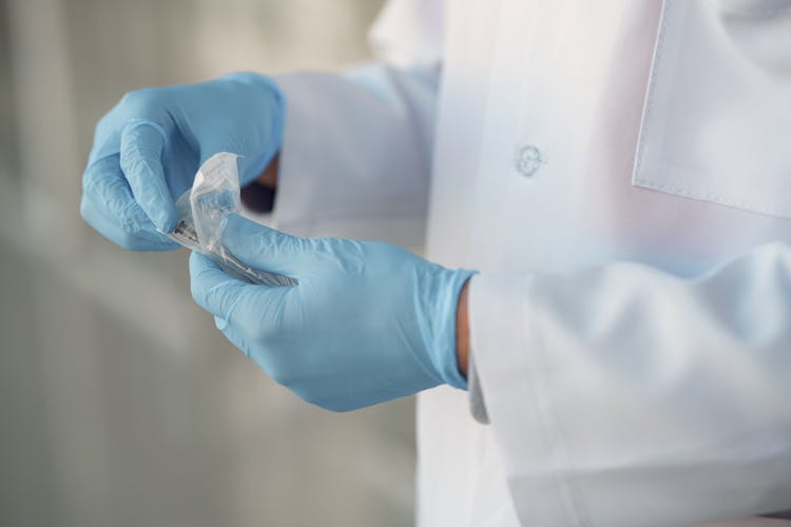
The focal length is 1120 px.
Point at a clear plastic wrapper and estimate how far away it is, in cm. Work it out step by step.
Pixel: (213, 216)
Edges: (198, 169), (245, 280)
Span in pixels = √((245 − 198)² + (280 − 169)²) = 121 px
Real span ≈ 7.0 cm
Distance from the camera = focal length × real span / span in pixels = 1120 × 7.0 / 121 = 64.8 cm
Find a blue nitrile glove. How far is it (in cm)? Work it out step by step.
Pixel: (335, 314)
Edges: (190, 274), (454, 348)
Span in pixels = √((454 − 190)² + (348 − 274)²) = 274 px
Real span ≈ 15.2 cm
Distance from the camera = focal length × real span / span in pixels = 1120 × 15.2 / 274 = 62.1 cm
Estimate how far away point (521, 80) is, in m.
0.739
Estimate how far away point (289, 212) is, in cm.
86.5
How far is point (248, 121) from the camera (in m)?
0.799
